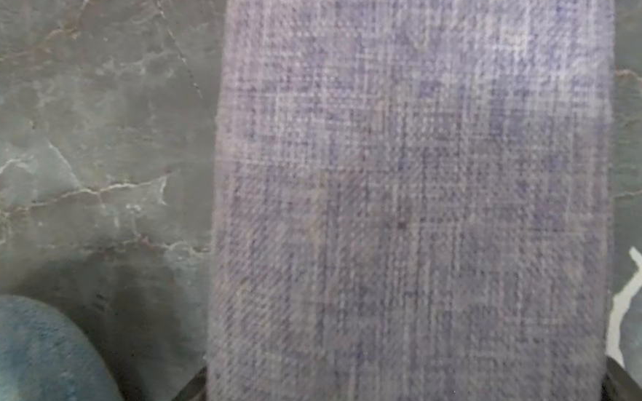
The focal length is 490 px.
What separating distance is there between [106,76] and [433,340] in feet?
0.31

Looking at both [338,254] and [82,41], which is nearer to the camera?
[338,254]

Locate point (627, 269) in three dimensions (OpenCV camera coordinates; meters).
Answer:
(0.061, 0.013, 0.090)

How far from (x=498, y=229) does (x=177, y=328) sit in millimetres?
85

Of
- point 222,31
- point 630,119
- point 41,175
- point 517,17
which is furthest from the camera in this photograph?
point 41,175

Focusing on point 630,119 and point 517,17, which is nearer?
point 517,17

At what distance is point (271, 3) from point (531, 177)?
0.04 m

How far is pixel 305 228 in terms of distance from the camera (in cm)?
7.3

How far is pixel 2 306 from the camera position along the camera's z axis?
11.4cm

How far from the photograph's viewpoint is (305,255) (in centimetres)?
7.3

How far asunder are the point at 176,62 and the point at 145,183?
0.03 m

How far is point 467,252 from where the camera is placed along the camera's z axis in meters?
0.07

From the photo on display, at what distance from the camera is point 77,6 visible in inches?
4.77

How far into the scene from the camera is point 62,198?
13.1 cm

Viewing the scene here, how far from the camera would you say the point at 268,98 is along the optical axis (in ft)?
0.24

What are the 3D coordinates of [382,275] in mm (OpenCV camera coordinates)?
(9, 10, 71)

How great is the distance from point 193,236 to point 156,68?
0.04m

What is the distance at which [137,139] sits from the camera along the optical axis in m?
0.12

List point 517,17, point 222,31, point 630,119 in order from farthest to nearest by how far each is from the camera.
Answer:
1. point 222,31
2. point 630,119
3. point 517,17

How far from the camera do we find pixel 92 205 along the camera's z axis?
0.13 m

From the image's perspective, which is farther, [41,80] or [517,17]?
[41,80]

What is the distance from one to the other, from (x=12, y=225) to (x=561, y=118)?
131 millimetres

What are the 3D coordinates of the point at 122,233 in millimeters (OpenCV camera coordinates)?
(-45, 6, 127)
